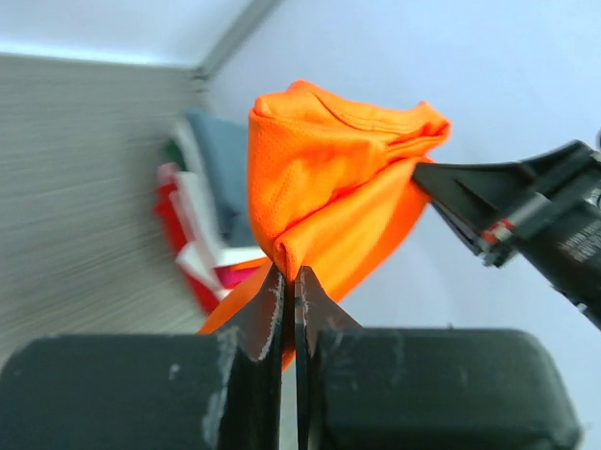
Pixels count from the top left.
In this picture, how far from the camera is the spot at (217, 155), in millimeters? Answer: Roughly 489 millimeters
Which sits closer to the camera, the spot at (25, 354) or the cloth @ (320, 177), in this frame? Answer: The spot at (25, 354)
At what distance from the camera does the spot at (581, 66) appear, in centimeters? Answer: Roughly 46.0 centimeters
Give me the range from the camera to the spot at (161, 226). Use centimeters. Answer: Roughly 54.8 centimeters
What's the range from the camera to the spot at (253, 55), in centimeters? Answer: Roughly 72.0 centimeters
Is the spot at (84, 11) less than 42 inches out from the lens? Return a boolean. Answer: True
